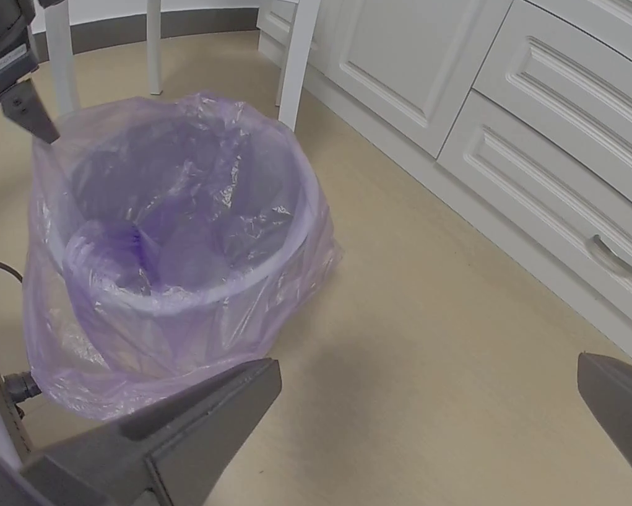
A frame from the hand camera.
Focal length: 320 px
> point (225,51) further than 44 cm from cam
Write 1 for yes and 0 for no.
1
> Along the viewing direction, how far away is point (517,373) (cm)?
44.0
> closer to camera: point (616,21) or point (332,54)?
point (616,21)
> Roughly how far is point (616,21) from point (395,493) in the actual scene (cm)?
70.3
